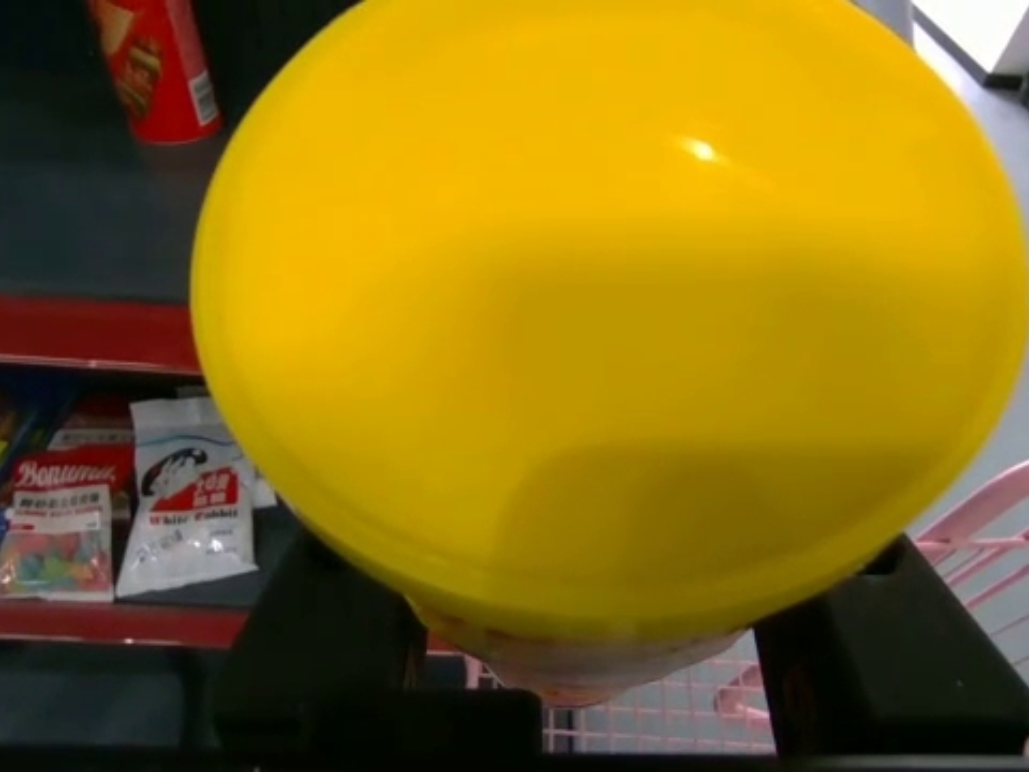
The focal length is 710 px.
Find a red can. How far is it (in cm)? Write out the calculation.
Pixel: (148, 33)
Edge pixels: (112, 79), (203, 52)
Size in the image = sqrt((203 - 112)^2 + (79 - 52)^2) = 95 px
Real size: about 6.4 cm
Distance = focal length * real size / size in the image = 710 * 6.4 / 95 = 47.8 cm
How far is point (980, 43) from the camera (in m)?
2.993
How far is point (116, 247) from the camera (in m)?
0.427
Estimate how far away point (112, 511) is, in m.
0.735
